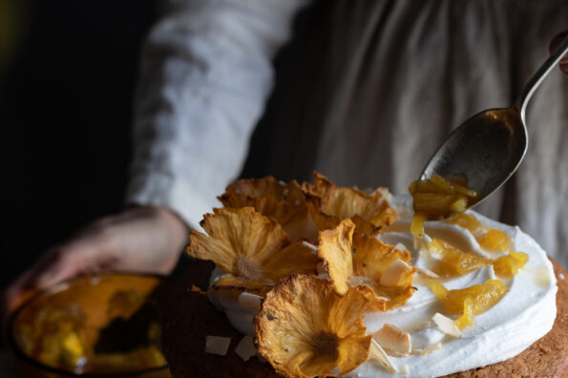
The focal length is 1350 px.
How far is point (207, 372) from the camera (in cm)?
60.7
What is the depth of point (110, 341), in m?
0.81
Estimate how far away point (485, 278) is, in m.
0.62
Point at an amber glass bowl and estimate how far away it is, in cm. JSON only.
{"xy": [109, 363], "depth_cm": 79.9}
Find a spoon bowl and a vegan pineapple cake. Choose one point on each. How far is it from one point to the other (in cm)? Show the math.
Spoon bowl: at (482, 151), depth ≈ 69.0 cm
Vegan pineapple cake: at (372, 360), depth ≈ 58.8 cm
Difference in the image plane ≈ 12.3 cm
Depth difference = 69.0 − 58.8 = 10.2 cm
Total distance = √(difference in the image plane² + depth difference²) = √(12.3² + 10.2²) = 16.0 cm
